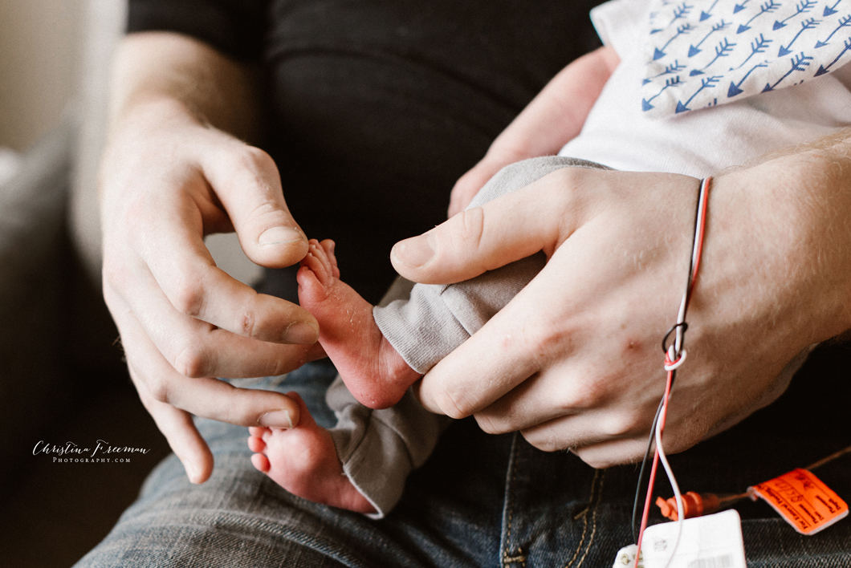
Grasp planning: width of the orange hospital tag seen at x=803, y=501?
about 2.2 cm
how far away is the orange hospital tag seen at x=803, y=501 from the camera in this shot
about 25.1 cm
